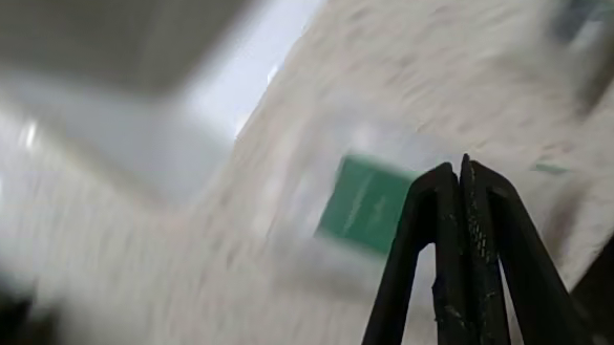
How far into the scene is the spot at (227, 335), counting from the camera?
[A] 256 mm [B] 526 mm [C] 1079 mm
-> [A] 256 mm
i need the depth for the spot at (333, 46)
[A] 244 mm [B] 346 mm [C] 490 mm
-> [A] 244 mm
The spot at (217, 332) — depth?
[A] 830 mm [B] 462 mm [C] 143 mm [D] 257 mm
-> [D] 257 mm
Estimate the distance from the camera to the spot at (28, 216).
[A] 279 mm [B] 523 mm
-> [A] 279 mm
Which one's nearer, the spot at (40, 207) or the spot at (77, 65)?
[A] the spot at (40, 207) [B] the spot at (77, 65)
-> [A] the spot at (40, 207)
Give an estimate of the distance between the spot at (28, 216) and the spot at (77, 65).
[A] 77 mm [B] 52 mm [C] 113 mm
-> [C] 113 mm
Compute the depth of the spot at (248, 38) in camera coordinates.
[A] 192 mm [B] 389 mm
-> [B] 389 mm
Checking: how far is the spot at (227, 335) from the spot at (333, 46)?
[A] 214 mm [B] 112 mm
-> [B] 112 mm
